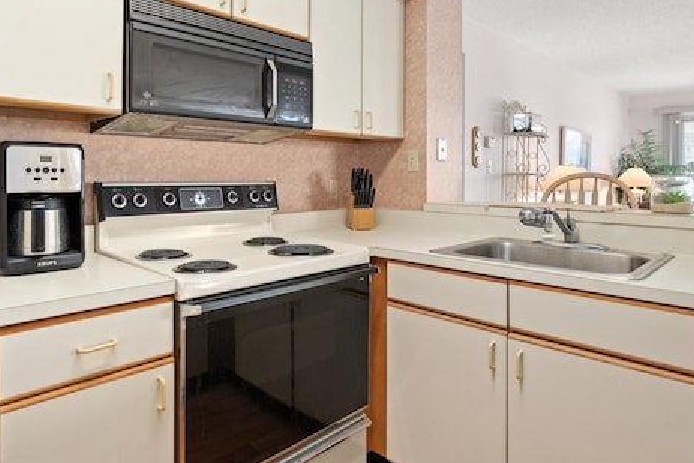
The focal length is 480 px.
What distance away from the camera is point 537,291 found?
1.42 meters

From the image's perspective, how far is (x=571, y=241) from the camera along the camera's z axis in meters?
1.91

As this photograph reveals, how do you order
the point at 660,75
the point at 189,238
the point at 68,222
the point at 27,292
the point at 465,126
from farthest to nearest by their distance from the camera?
1. the point at 660,75
2. the point at 465,126
3. the point at 189,238
4. the point at 68,222
5. the point at 27,292

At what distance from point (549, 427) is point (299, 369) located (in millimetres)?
732

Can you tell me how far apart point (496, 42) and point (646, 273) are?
310 cm

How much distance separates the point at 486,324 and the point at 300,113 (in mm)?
1022

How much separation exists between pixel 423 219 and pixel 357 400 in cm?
97

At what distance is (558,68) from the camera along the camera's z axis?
16.8 feet

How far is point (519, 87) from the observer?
14.2 feet

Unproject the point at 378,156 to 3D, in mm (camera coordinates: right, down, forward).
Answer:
(162, -401, 2562)

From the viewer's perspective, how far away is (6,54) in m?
1.18

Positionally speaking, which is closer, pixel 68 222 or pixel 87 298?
pixel 87 298

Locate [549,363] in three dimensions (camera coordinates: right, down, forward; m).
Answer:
(0.56, 0.37, 1.41)

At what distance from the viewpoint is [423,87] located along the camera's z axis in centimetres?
235

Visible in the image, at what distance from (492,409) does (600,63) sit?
189 inches

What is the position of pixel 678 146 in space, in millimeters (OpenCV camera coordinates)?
(4726, -1238, 7143)

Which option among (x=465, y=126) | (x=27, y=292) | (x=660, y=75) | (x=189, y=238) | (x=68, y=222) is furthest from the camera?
(x=660, y=75)

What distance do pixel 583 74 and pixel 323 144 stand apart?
178 inches

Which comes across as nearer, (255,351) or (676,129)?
(255,351)

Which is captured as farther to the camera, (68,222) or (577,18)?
(577,18)

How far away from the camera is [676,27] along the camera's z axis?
12.8 ft

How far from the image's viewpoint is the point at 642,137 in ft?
23.8

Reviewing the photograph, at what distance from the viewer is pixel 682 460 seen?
1219mm
